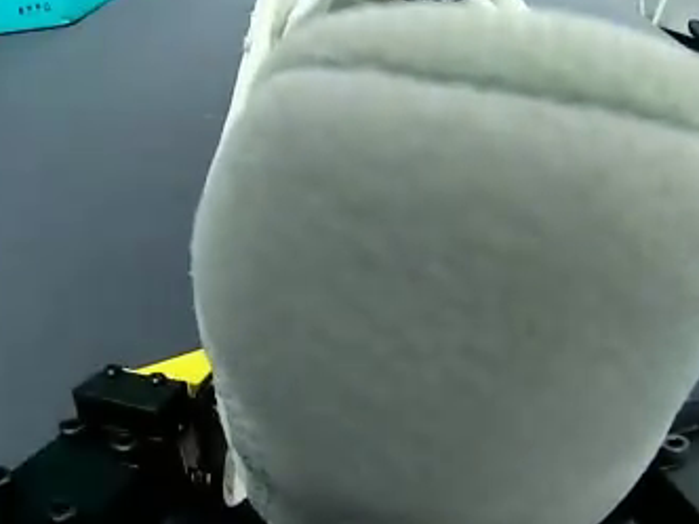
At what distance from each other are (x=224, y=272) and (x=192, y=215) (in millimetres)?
140

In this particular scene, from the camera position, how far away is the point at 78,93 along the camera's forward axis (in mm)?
243

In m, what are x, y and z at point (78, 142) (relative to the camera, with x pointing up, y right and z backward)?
(0.058, -0.153, -0.208)

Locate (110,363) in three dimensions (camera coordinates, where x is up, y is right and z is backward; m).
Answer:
(-0.037, -0.081, -0.133)

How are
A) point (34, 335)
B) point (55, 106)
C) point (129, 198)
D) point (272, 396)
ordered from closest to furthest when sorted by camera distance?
point (272, 396) < point (34, 335) < point (129, 198) < point (55, 106)

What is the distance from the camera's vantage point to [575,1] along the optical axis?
44.7 centimetres

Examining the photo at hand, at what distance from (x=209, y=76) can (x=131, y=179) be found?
10.5cm

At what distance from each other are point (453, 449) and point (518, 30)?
4.7cm

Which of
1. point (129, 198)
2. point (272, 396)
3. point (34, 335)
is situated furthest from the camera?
point (129, 198)

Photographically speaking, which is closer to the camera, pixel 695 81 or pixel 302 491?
pixel 695 81

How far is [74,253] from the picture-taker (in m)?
0.160

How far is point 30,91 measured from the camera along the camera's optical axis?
246mm

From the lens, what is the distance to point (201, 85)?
9.82 inches

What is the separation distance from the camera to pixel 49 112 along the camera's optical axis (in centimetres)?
22.7

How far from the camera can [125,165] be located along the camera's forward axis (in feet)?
0.647

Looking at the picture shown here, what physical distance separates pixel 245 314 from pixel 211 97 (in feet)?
0.739

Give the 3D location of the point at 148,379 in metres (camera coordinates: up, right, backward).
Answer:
(-0.023, -0.038, -0.076)

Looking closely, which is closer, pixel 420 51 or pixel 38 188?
pixel 420 51

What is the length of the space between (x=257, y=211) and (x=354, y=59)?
0.018 meters

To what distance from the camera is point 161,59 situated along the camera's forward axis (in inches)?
10.76

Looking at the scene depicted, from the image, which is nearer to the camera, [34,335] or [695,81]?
[695,81]

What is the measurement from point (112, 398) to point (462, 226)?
0.212 feet

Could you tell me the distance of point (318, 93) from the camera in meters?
0.041
